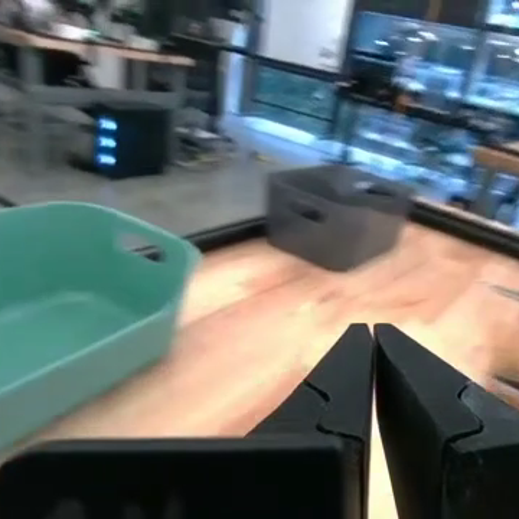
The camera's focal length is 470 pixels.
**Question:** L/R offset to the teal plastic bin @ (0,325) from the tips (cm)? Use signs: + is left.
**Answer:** +25.0

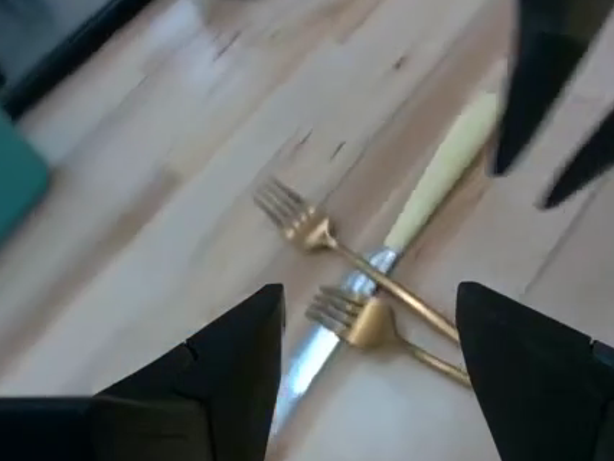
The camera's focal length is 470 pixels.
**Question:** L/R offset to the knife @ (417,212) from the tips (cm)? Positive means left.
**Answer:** -3.8

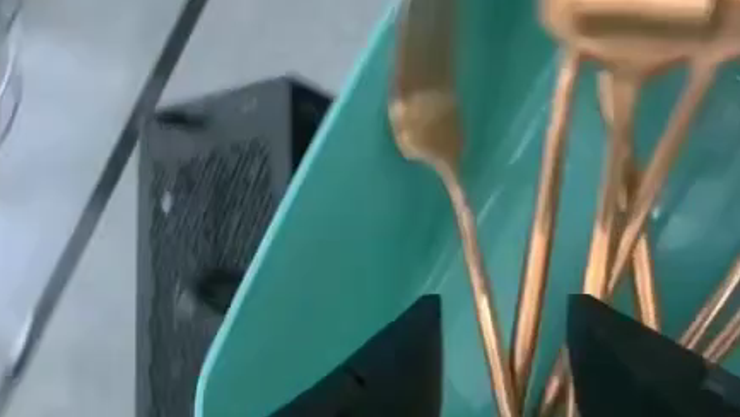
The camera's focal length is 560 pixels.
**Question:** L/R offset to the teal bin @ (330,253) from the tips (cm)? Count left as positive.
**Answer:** +4.8

